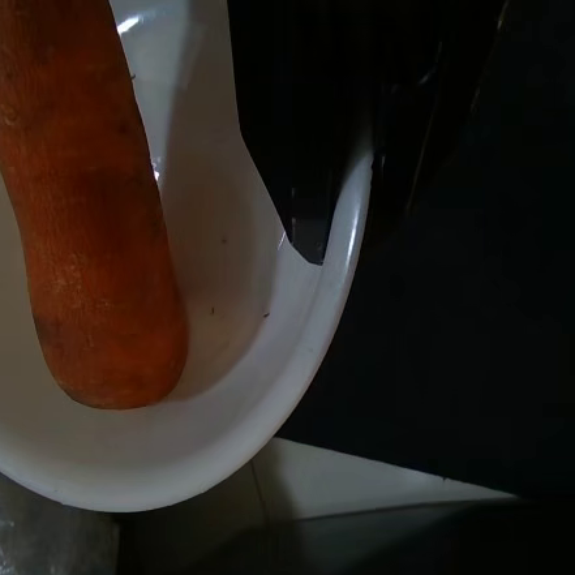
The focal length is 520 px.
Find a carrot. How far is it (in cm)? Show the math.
Location: (82, 194)
Edge pixels: (15, 212), (154, 176)
Size in the image = sqrt((154 - 15)**2 + (212 - 176)**2) = 144 px
Physical size ~ 3.0 cm
Depth = focal length * physical size / size in the image = 520 * 3.0 / 144 = 10.8 cm
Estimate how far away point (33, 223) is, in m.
0.107
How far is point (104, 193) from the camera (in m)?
0.106
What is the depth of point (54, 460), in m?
0.122
